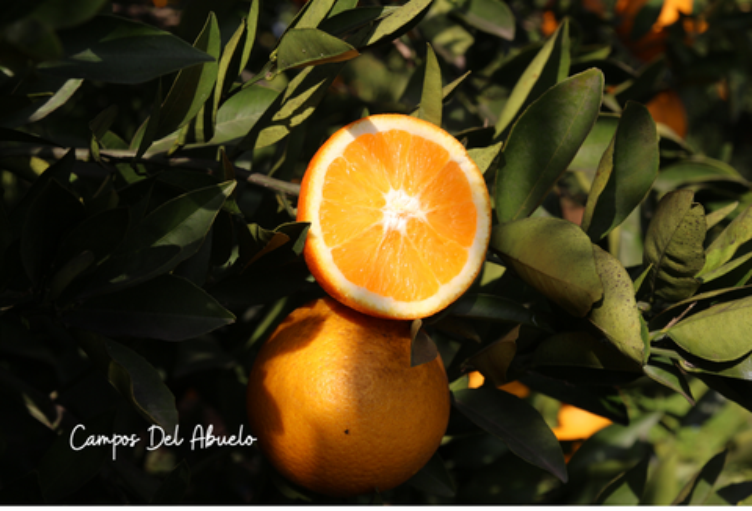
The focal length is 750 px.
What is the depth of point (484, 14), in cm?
44.0
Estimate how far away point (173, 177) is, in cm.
29.2
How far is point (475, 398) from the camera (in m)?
0.327
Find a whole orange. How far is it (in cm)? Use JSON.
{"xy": [345, 402], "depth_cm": 28.7}
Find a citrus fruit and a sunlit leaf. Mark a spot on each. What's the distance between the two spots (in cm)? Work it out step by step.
Citrus fruit: pixel (395, 217), depth ≈ 30.2 cm
Sunlit leaf: pixel (545, 143), depth ≈ 30.5 cm
Difference in the image plane ≈ 6.8 cm
Depth difference = 30.5 - 30.2 = 0.3 cm
Distance = √(difference in the image plane² + depth difference²) = √(6.8² + 0.3²) = 6.8 cm
